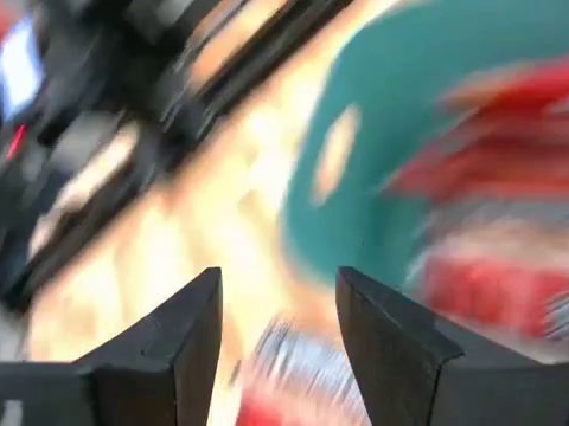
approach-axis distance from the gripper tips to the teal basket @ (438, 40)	170 mm
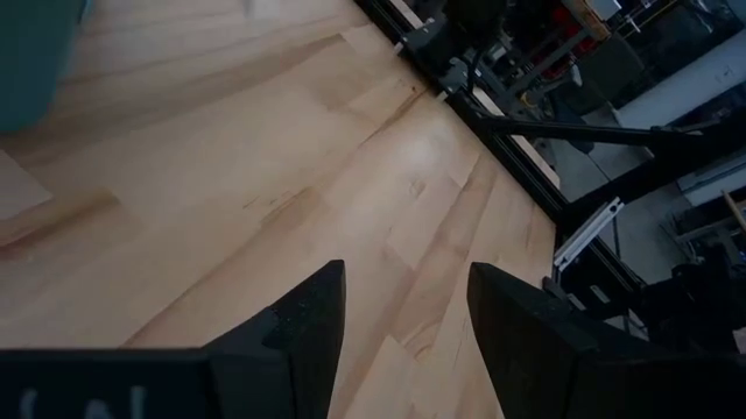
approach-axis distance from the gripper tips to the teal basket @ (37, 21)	87 mm
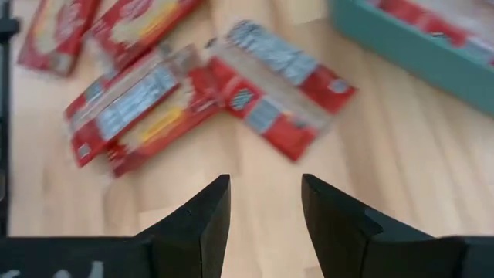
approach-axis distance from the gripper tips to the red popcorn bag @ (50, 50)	285 mm
